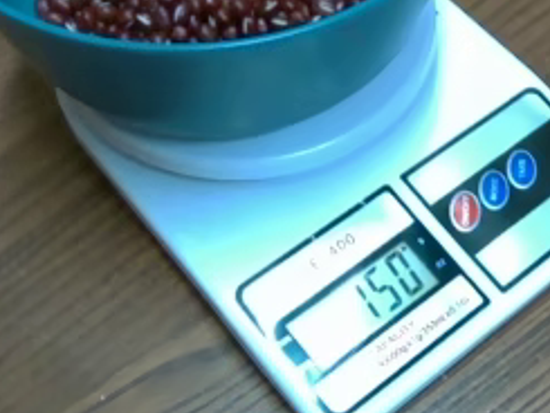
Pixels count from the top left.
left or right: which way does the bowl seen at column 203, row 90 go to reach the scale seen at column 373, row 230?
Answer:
right
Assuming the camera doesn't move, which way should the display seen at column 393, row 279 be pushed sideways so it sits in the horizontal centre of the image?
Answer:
left
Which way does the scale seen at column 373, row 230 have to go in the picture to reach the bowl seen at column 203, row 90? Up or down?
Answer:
up
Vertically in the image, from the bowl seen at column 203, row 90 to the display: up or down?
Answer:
down
